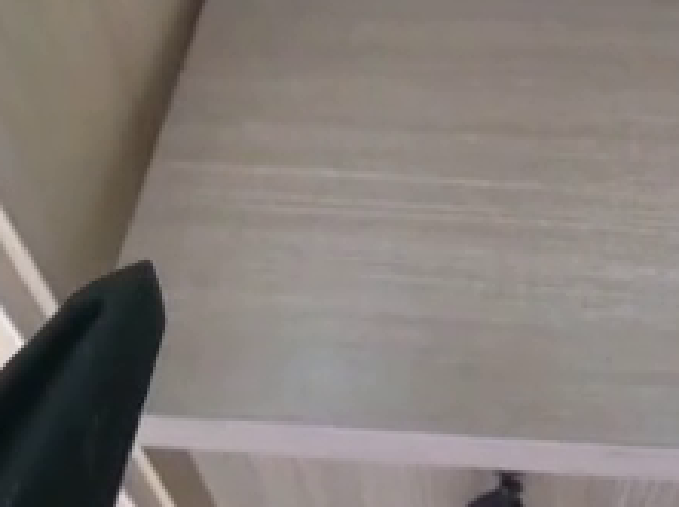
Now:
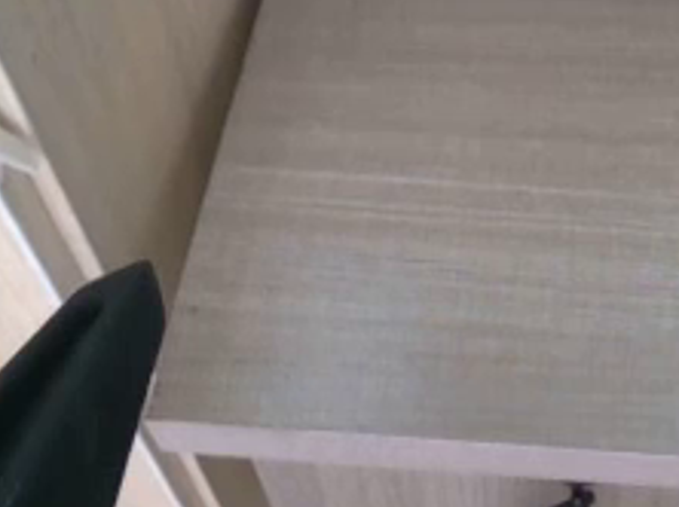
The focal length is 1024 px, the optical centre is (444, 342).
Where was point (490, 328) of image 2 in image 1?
[418, 318]
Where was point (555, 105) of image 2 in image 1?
[490, 99]
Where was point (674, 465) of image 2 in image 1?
[595, 452]
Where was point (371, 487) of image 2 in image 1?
[307, 477]
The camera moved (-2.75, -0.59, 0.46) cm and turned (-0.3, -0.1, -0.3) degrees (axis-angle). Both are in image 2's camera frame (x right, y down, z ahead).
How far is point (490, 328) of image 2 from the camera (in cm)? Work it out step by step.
In image 1: (418, 318)
Lens distortion: small
Corrected for the turn = (418, 318) rotated by (0.3, 0.1, 0.3) degrees = (420, 313)
Shift in x = 420 − 490 = -70 px
Pixels from centre = 420 − 444 = -24 px
Depth = (focal length × move right − pixels from centre × move ahead) / shift = (1024 × (-2.75) − (-24) × 0.46) / (-70) = (-2816 − (-11.04)) / (-70) = -2804.96 / (-70) = 40.1 cm
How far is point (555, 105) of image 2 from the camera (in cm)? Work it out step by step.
In image 1: (490, 99)
Lens distortion: small
Corrected for the turn = (490, 99) rotated by (0.3, 0.1, 0.3) degrees = (493, 94)
Shift in x = 493 − 555 = -62 px
Pixels from centre = 493 − 444 = 49 px
Depth = (focal length × move right − pixels from centre × move ahead) / shift = (1024 × (-2.75) − 49 × 0.46) / (-62) = (-2816 − 22.54) / (-62) = -2838.54 / (-62) = 45.8 cm
